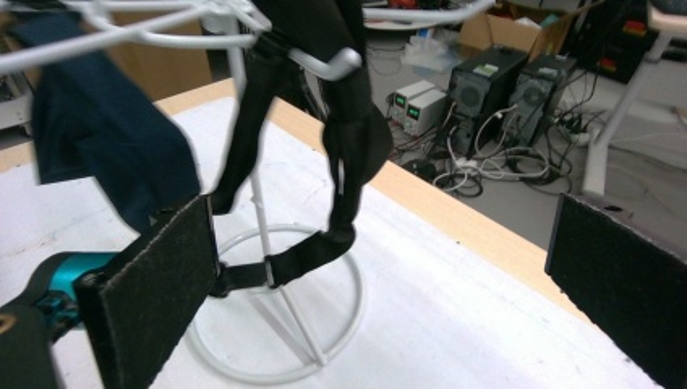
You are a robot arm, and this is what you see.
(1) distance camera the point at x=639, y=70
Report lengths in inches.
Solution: About 50.2 in
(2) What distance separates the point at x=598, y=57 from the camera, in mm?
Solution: About 2180 mm
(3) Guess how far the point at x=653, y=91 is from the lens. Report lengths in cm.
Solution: About 137.7 cm
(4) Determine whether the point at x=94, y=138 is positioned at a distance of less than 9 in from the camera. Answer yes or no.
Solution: Yes
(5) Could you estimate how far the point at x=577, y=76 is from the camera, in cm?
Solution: About 224.8 cm
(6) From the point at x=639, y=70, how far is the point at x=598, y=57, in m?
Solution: About 1.114 m
